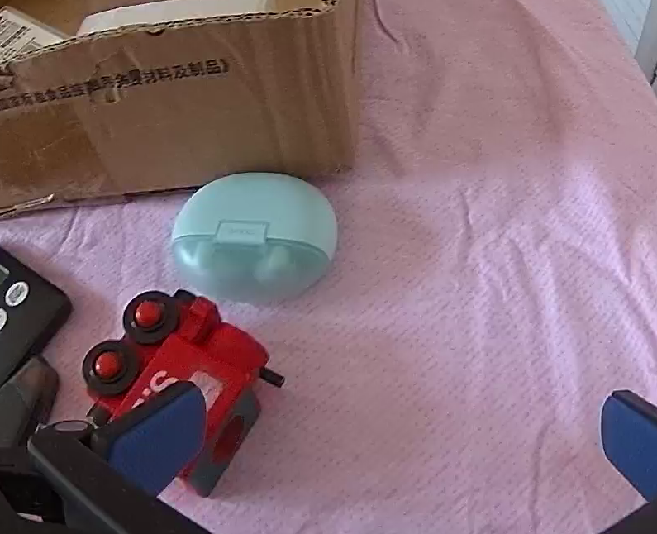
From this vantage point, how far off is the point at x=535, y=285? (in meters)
0.205 meters
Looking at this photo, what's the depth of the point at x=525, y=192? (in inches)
9.0 inches
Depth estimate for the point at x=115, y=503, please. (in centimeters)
7.1 centimeters
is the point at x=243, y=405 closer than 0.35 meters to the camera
Yes
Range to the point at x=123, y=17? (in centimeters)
23.1 centimeters
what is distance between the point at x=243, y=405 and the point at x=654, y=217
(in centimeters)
16.6 centimeters
